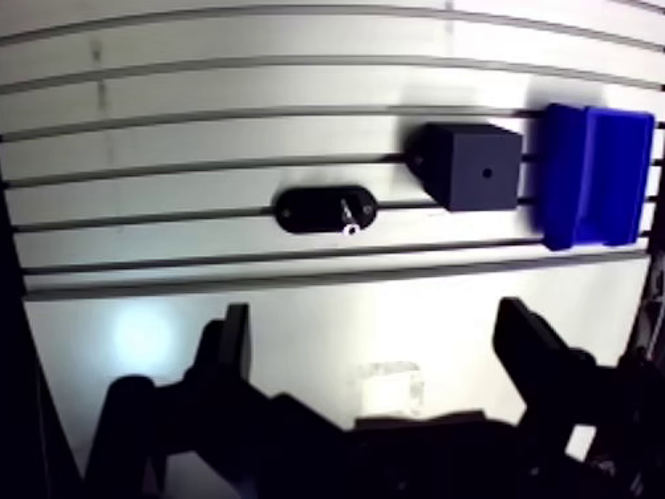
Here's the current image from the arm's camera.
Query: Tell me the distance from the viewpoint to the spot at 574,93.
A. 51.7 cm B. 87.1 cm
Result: A.
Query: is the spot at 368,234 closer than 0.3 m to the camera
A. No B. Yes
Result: A.
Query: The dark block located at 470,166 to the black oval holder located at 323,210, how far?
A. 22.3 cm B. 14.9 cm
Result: B.
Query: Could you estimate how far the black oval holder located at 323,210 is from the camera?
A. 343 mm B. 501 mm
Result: B.
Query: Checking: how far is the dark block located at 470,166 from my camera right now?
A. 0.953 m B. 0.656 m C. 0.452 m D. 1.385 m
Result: C.
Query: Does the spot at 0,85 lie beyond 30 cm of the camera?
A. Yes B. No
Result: A.
